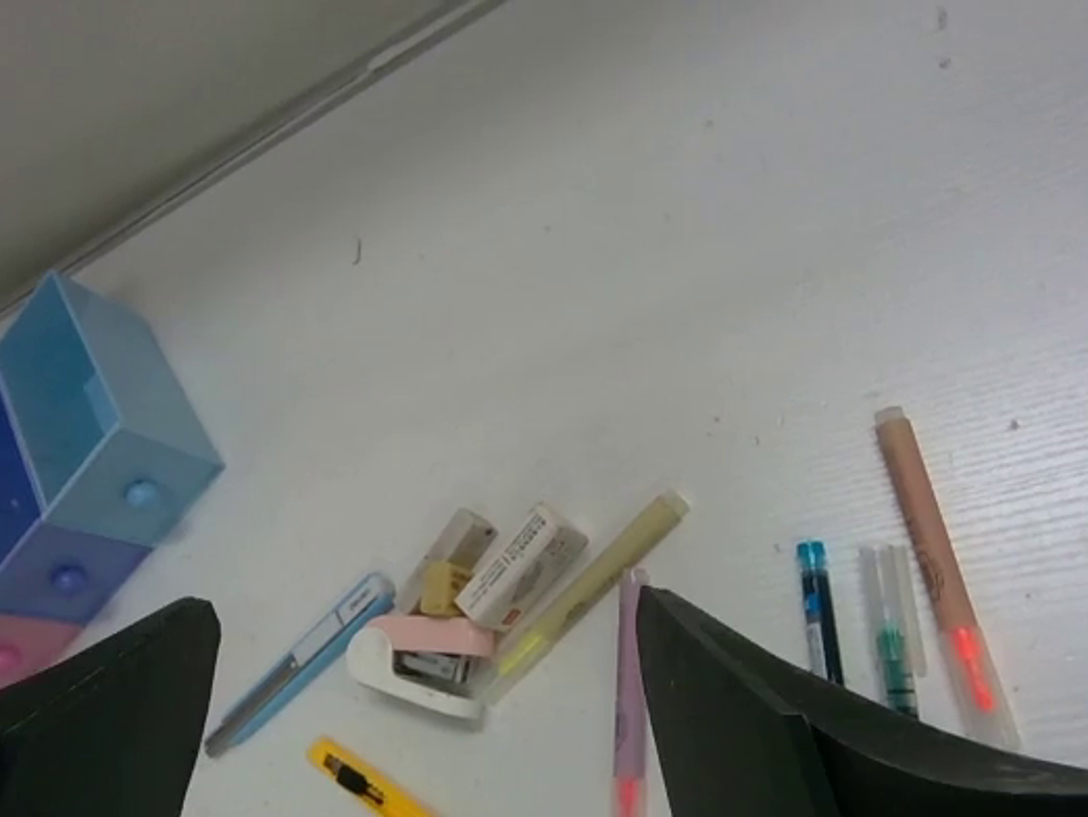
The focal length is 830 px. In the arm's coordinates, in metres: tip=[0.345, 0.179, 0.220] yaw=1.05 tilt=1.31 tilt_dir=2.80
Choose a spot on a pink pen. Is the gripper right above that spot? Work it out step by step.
Pink pen: pixel (628, 749)
Where the gripper would land: (735, 719)
Offset right in the picture ≈ -0.040 m
Offset up in the picture ≈ -0.008 m
Picture right, in the arm's axes = (cos(yaw), sin(yaw)) = (cos(1.05), sin(1.05)) = (0.498, 0.867)
Picture up, in the arm's axes = (-sin(yaw), cos(yaw)) = (-0.867, 0.498)
Move = offset right * picture right + offset up * picture up = -0.040 * (0.498, 0.867) + (-0.008) * (-0.867, 0.498) = (-0.013, -0.039) m
Target = tip + move = (0.345, 0.179) + (-0.013, -0.039) = (0.332, 0.140) m
Distance to move = sqrt((-0.013)^2 + (-0.039)^2) = 0.041 m
Lined up (within 0.02 m)? 0.041 >= 0.02, so no
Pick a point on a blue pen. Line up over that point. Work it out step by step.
Blue pen: pixel (369, 599)
Where the gripper would land: (735, 719)
Offset right in the picture ≈ -0.162 m
Offset up in the picture ≈ 0.068 m
Picture right, in the arm's axes = (cos(yaw), sin(yaw)) = (cos(1.05), sin(1.05)) = (0.498, 0.867)
Picture up, in the arm's axes = (-sin(yaw), cos(yaw)) = (-0.867, 0.498)
Move = offset right * picture right + offset up * picture up = -0.162 * (0.498, 0.867) + 0.068 * (-0.867, 0.498) = (-0.140, -0.107) m
Target = tip + move = (0.345, 0.179) + (-0.140, -0.107) = (0.205, 0.072) m
Distance to move = sqrt((-0.140)^2 + (-0.107)^2) = 0.176 m
Lined up before moving (within 0.02 m)? 0.176 >= 0.02, so no
